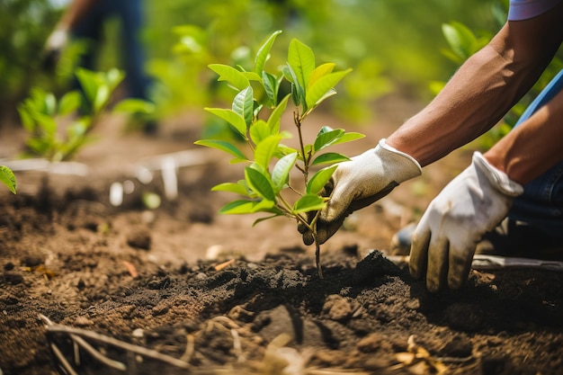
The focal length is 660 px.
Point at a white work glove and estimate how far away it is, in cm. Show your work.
Location: (460, 224)
Edge pixels: (418, 278), (495, 168)
Apparent span = √((495 - 418)² + (278 - 168)²) = 134 px
Real span ≈ 18.0 cm
Depth = focal length × real span / apparent span = 660 × 18.0 / 134 = 88.7 cm
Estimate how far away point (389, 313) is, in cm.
87.9
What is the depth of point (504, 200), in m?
0.873
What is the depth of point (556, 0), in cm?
91.6
